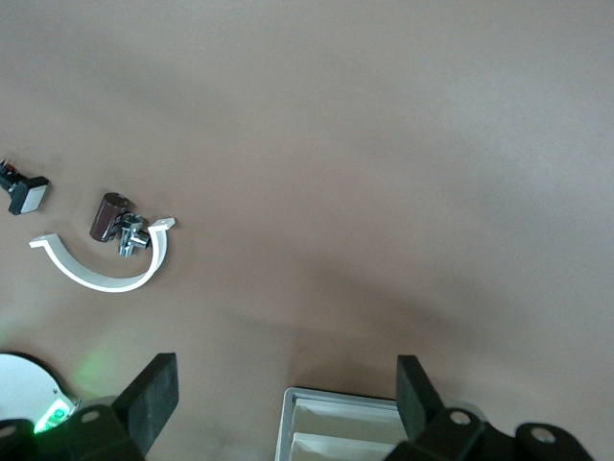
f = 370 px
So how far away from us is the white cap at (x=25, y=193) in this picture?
0.451 meters

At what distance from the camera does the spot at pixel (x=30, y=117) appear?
0.440 meters

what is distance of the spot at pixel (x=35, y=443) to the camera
0.103 meters

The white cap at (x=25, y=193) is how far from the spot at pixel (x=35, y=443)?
0.455 meters

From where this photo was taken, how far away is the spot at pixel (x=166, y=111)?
0.428 meters

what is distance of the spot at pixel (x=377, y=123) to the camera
0.422 meters

